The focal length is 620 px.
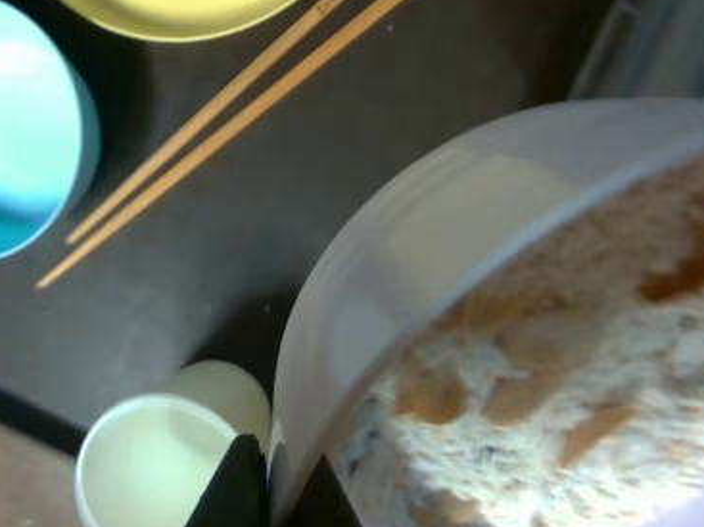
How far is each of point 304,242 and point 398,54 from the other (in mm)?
98

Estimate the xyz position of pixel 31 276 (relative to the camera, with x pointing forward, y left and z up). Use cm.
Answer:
(30.9, 16.9, -0.7)

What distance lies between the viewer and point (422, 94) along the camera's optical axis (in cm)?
29.4

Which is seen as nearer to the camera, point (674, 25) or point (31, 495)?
point (674, 25)

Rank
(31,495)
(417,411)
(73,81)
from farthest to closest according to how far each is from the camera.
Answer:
(31,495)
(73,81)
(417,411)

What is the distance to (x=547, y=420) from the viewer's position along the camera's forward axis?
0.425ft

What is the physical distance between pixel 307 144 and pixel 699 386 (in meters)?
0.21

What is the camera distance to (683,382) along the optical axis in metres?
0.13

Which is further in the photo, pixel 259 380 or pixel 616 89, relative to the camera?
pixel 259 380

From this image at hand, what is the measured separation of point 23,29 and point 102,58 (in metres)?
0.04

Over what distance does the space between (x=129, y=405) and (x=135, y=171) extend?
11.8 centimetres

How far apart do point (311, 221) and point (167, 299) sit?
0.275ft

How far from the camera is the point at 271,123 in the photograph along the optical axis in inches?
11.67

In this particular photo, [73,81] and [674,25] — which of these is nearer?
[73,81]

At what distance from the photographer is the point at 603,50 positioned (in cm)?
28.9

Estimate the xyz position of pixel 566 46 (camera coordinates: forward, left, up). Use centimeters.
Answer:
(29.0, -9.4, 9.7)

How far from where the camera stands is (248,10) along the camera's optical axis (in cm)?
29.0

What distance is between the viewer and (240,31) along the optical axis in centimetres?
29.1

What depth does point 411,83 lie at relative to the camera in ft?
0.96

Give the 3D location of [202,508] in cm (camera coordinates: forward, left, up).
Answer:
(7.2, 1.8, -2.9)

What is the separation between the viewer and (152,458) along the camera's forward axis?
0.29 metres

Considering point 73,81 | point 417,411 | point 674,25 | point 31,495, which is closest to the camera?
point 417,411

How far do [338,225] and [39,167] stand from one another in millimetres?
154
